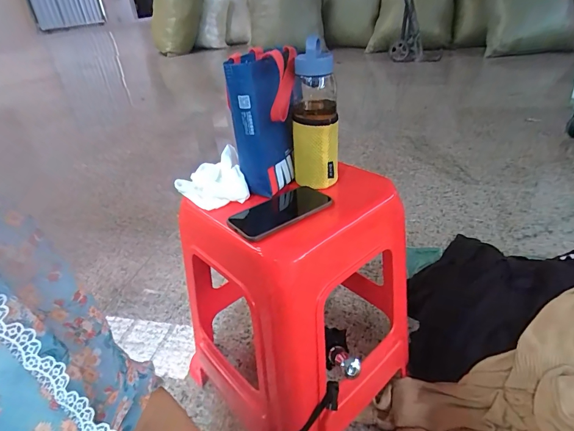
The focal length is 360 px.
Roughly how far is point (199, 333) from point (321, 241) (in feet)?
1.36

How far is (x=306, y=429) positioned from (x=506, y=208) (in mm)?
1104

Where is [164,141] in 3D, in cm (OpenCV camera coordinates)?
(-71.7, -43.4, 208.8)

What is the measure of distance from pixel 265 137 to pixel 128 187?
4.330 feet

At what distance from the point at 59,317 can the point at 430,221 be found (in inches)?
49.65

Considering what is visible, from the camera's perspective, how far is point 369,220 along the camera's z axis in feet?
1.81

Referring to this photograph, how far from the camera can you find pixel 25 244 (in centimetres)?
20.5

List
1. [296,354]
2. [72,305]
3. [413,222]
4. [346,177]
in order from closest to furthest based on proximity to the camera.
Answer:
[72,305] < [296,354] < [346,177] < [413,222]

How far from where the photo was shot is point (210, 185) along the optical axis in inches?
22.53

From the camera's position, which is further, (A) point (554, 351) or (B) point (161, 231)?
(B) point (161, 231)

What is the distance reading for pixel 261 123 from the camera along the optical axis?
1.764 feet

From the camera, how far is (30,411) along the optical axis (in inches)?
7.21

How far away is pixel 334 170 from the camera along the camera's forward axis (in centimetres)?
60.0

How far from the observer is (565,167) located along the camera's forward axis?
4.833 ft

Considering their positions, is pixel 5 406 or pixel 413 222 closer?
pixel 5 406

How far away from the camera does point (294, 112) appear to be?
22.33 inches

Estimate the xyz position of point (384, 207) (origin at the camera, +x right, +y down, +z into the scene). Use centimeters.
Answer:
(15.7, -1.3, 57.5)

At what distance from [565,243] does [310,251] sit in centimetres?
105.6

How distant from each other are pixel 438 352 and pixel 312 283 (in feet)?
1.76

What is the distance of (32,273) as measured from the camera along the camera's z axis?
0.21 m

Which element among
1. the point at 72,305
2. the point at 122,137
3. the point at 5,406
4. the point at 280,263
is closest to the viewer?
the point at 5,406

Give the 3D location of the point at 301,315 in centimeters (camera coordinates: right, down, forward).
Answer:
(2.1, 14.6, 51.8)

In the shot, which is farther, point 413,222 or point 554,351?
point 413,222
